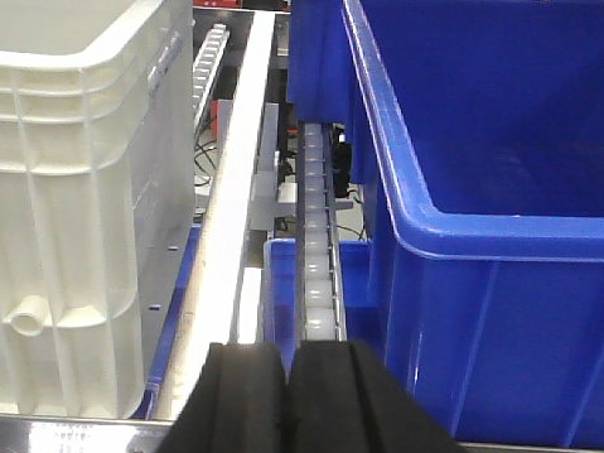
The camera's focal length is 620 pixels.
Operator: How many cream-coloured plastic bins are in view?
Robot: There is one cream-coloured plastic bin.
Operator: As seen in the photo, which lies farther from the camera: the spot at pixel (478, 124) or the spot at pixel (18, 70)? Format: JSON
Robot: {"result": "spot at pixel (478, 124)"}
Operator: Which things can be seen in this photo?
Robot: A cream plastic bin, blue plastic bins, metal rails or rollers, some cables and a dark gripper are in view.
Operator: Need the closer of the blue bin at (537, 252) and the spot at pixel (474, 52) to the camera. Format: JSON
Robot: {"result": "blue bin at (537, 252)"}
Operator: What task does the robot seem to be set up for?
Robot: Possibly moving items between bins
